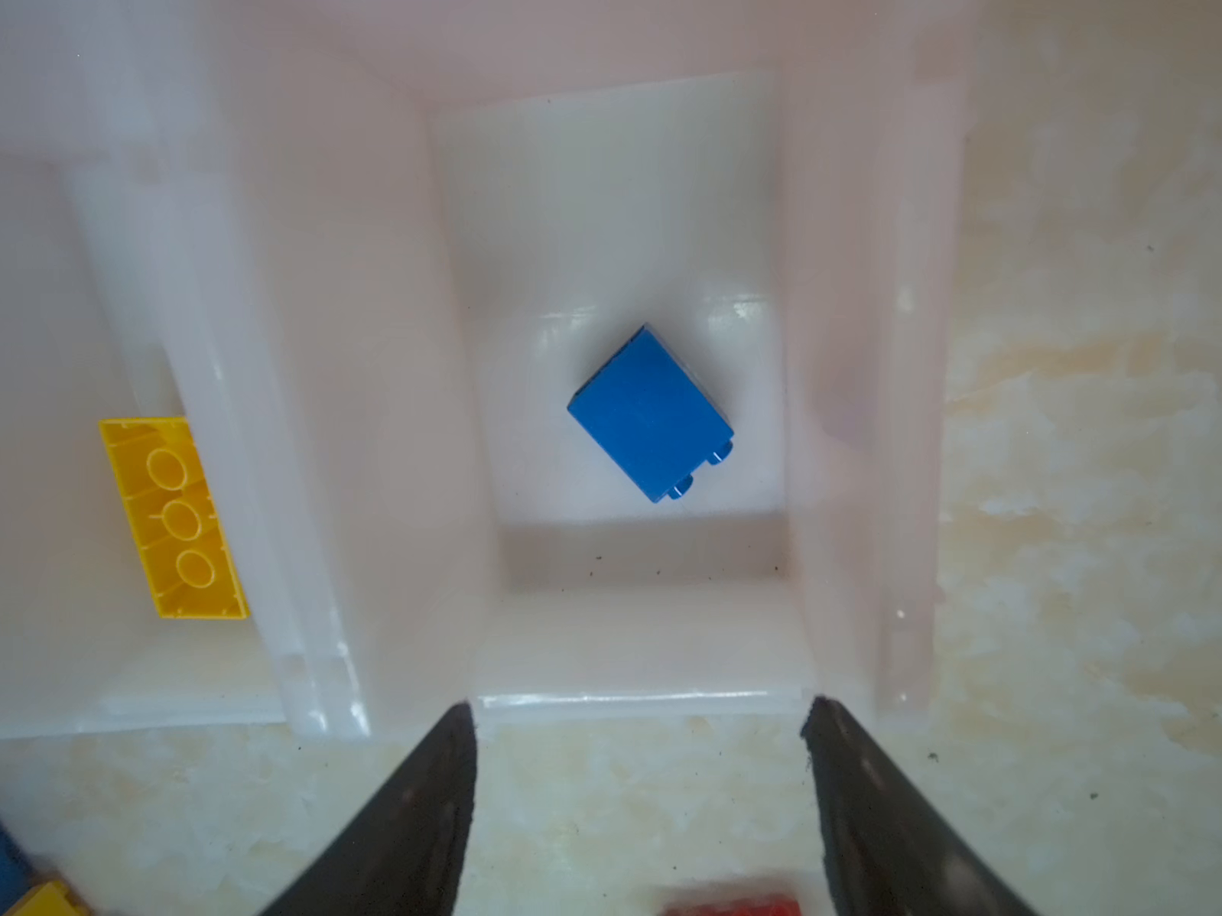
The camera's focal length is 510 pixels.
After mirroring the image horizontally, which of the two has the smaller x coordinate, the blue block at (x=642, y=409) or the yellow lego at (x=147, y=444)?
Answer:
the blue block
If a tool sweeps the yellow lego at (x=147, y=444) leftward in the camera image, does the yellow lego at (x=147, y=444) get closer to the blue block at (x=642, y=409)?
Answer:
no
